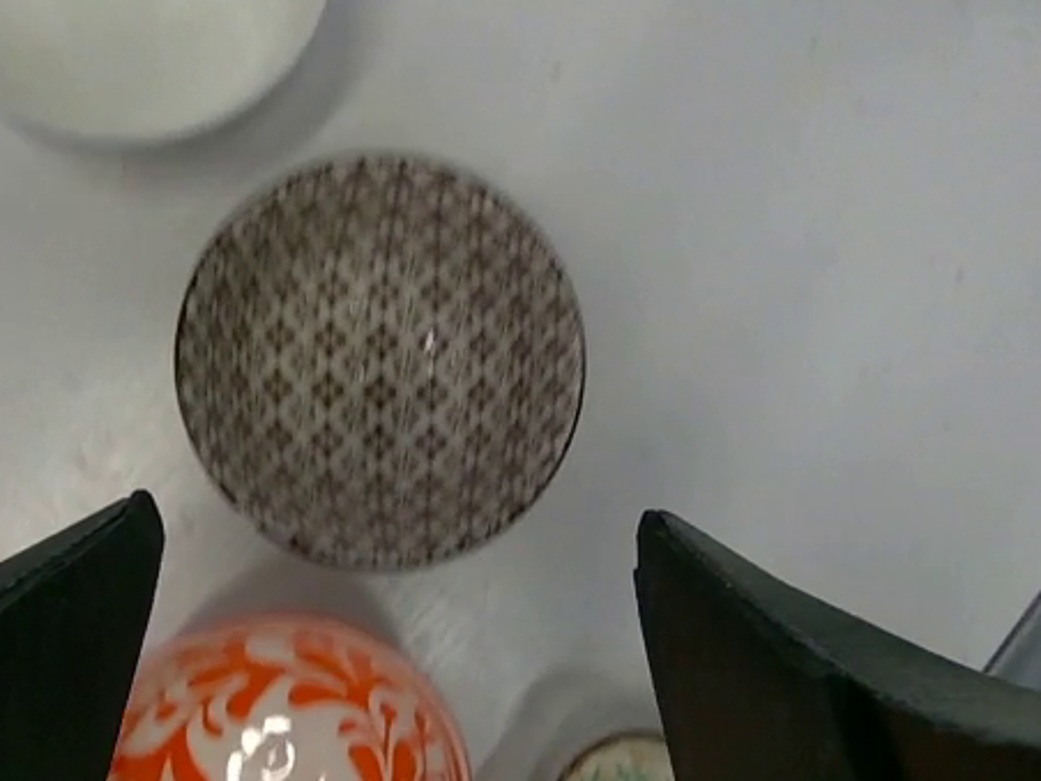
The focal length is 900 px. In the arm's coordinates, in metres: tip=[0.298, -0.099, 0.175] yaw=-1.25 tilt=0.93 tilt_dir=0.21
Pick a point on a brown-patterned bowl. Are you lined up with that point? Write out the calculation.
Brown-patterned bowl: pixel (381, 339)
Where the gripper would land if lowered vertically: (351, 495)
Gap right in the image ≈ 0.009 m
Gap up in the image ≈ 0.050 m
Image right, in the arm's axes = (cos(yaw), sin(yaw)) = (cos(-1.25), sin(-1.25)) = (0.315, -0.949)
Image up, in the arm's axes = (-sin(yaw), cos(yaw)) = (0.949, 0.315)
Move = gap right × image right + gap up × image up = 0.009 × (0.315, -0.949) + 0.050 × (0.949, 0.315) = (0.050, 0.007) m
Goal = tip + move = (0.298, -0.099) + (0.050, 0.007) = (0.348, -0.092) m
Length of the move = √(0.050² + 0.007²) = 0.050 m
Lined up (within 0.02 m)? 0.050 ≥ 0.02, so no
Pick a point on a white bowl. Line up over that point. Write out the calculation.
White bowl: pixel (116, 1)
Where the gripper would land if lowered vertically: (351, 495)
Gap right in the image ≈ -0.077 m
Gap up in the image ≈ 0.153 m
Image right, in the arm's axes = (cos(yaw), sin(yaw)) = (cos(-1.25), sin(-1.25)) = (0.315, -0.949)
Image up, in the arm's axes = (-sin(yaw), cos(yaw)) = (0.949, 0.315)
Move = gap right × image right + gap up × image up = -0.077 × (0.315, -0.949) + 0.153 × (0.949, 0.315) = (0.121, 0.121) m
Goal = tip + move = (0.298, -0.099) + (0.121, 0.121) = (0.419, 0.022) m
Length of the move = √(0.121² + 0.121²) = 0.171 m
Already lined up (within 0.02 m)? 0.171 ≥ 0.02, so no
